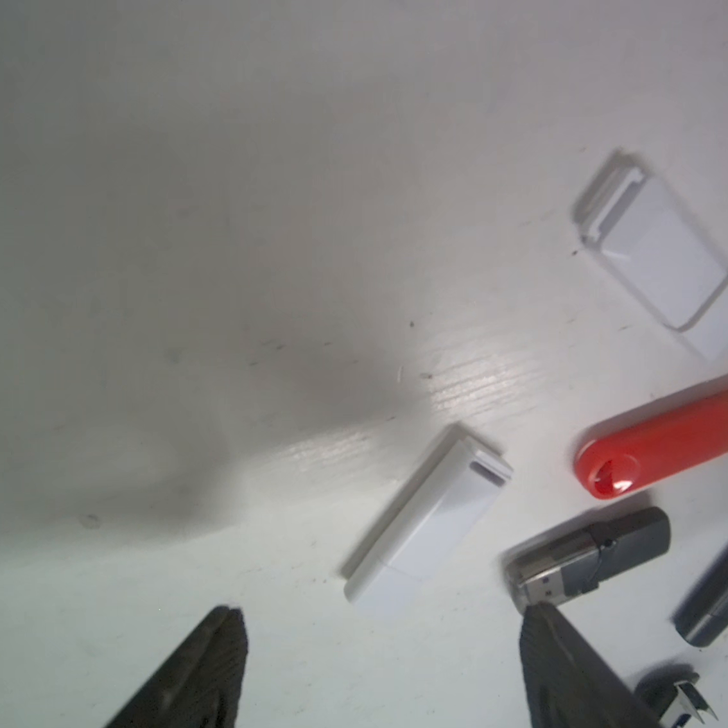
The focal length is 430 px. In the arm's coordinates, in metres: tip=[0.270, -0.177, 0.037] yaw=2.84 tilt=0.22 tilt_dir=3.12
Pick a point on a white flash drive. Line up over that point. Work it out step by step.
White flash drive: at (447, 504)
Spot straight below the gripper: (367, 526)
Offset right in the picture: about 0.021 m
Offset up in the picture: about 0.011 m
Picture right, in the arm's axes = (cos(yaw), sin(yaw)) = (cos(2.84), sin(2.84)) = (-0.955, 0.297)
Picture up, in the arm's axes = (-sin(yaw), cos(yaw)) = (-0.297, -0.955)
Move = offset right * picture right + offset up * picture up = 0.021 * (-0.955, 0.297) + 0.011 * (-0.297, -0.955) = (-0.023, -0.004) m
Target = tip + move = (0.270, -0.177) + (-0.023, -0.004) = (0.247, -0.181) m
Distance to move = sqrt((-0.023)^2 + (-0.004)^2) = 0.023 m
Lined up already (within 0.02 m)? 0.023 >= 0.02, so no
